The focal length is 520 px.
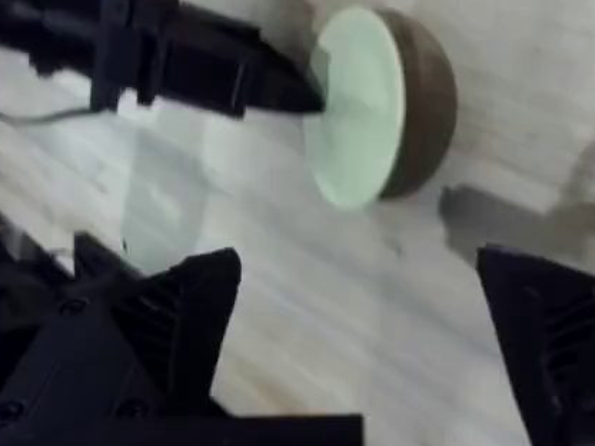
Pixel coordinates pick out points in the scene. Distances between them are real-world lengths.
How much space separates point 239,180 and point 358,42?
0.543 feet

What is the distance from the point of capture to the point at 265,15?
1.199 feet

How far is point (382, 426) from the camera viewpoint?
0.376 m

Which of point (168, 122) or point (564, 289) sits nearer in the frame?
point (564, 289)

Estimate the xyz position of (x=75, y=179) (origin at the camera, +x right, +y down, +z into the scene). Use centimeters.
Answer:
(-24.0, -4.8, 60.1)

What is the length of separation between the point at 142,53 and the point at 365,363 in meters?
0.247

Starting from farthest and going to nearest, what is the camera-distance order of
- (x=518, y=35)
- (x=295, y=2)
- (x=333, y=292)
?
(x=333, y=292) > (x=295, y=2) > (x=518, y=35)

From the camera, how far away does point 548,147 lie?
0.257 meters

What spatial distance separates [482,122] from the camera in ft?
0.911

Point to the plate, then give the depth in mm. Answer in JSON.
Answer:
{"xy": [356, 107], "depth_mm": 306}

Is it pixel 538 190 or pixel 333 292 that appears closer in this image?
pixel 538 190

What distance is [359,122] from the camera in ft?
0.999

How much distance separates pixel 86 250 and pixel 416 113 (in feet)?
1.428

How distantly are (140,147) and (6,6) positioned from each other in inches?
8.73

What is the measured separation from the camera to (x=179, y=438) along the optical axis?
103mm

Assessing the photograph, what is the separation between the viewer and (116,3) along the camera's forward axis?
10.25 inches

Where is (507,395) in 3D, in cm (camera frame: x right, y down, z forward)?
(12.6, 10.4, 30.2)

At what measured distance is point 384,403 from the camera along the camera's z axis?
0.370m
